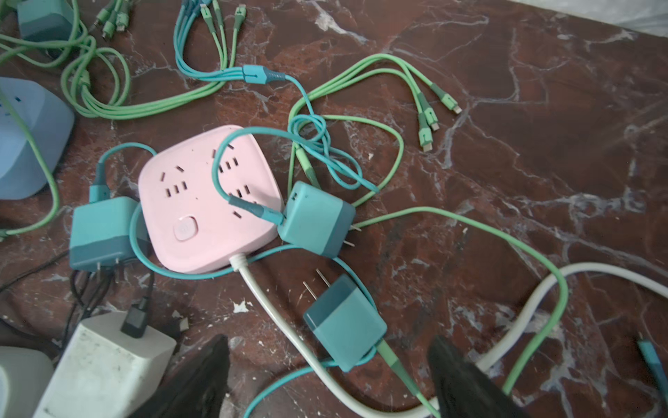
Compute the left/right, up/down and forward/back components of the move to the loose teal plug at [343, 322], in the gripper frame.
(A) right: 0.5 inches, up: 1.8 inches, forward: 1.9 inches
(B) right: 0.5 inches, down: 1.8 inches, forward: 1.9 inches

B

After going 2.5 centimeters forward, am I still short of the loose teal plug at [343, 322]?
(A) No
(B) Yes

B

